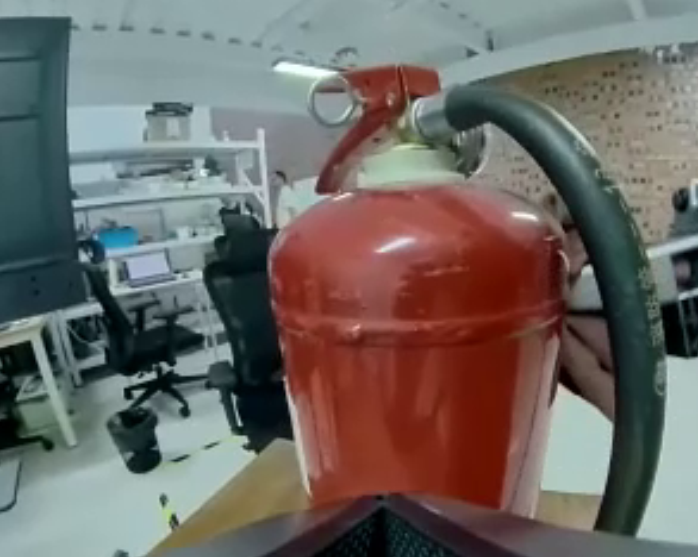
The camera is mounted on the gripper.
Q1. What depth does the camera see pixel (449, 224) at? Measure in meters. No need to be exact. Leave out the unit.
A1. 0.10

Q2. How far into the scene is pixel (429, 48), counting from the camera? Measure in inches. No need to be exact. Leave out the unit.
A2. 134

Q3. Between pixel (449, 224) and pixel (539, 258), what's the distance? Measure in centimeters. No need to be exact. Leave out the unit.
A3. 3

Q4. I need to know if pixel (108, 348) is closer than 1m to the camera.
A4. no

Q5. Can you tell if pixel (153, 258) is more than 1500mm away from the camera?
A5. yes

